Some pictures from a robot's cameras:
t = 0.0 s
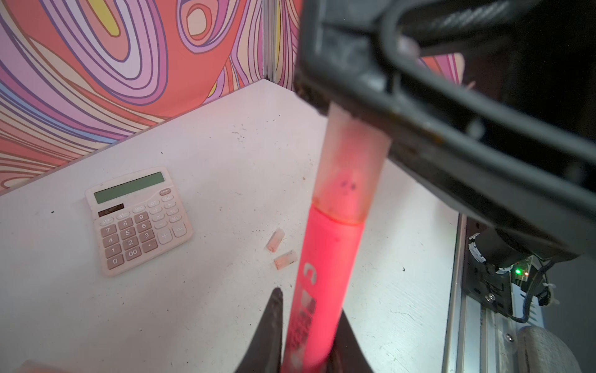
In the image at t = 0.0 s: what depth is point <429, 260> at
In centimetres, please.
37.6
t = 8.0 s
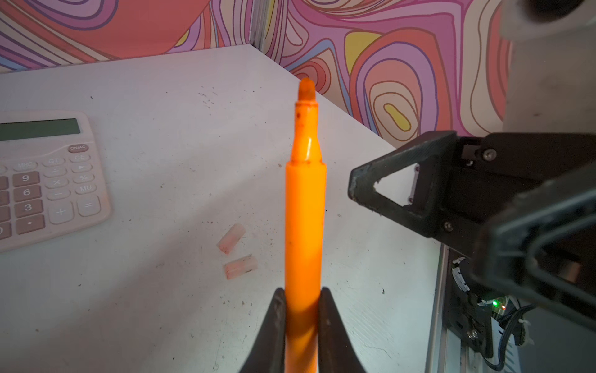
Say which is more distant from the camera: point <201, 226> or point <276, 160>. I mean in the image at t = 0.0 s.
point <276, 160>
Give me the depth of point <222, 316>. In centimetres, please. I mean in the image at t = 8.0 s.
22.3
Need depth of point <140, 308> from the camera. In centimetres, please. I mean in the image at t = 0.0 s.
27.6
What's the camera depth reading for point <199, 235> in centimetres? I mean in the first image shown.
35.2
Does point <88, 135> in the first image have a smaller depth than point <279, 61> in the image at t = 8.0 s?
Yes.
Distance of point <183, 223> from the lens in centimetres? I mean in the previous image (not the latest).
34.6
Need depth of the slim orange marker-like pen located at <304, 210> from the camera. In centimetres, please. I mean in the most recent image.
7.2
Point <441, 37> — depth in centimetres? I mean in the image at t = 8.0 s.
45.8
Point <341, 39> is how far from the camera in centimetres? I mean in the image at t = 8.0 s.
57.5
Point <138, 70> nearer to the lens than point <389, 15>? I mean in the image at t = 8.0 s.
Yes.
